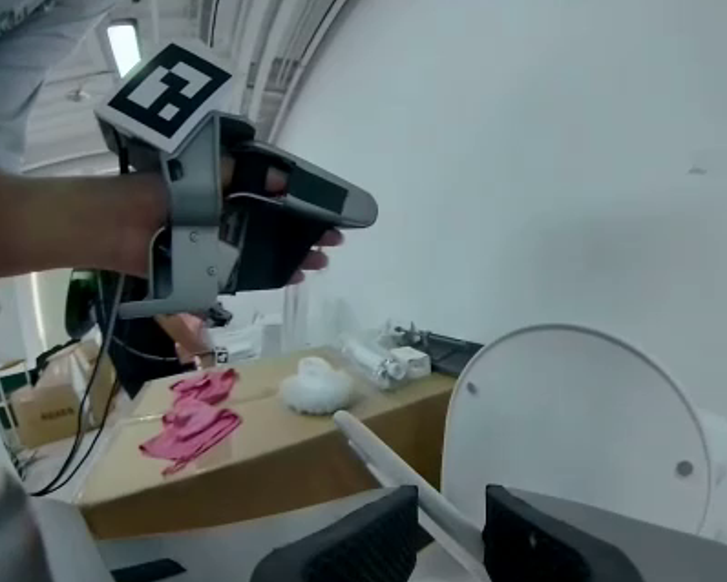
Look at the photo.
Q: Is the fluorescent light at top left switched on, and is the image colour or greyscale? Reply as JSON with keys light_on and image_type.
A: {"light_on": true, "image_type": "colour"}
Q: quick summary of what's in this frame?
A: A gripper's black-tipped jaws in front of what looks like a white toilet with its lid up, with a hand in a grey device at upper left and a cardboard box holding pink cloths behind.
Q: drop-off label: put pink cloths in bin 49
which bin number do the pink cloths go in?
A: bin 49
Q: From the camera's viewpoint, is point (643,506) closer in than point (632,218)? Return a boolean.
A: true
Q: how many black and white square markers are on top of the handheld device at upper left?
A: just one
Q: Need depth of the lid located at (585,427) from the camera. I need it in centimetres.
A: 20 cm
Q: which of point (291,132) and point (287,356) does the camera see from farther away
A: point (291,132)
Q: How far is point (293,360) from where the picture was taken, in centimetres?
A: 87 cm
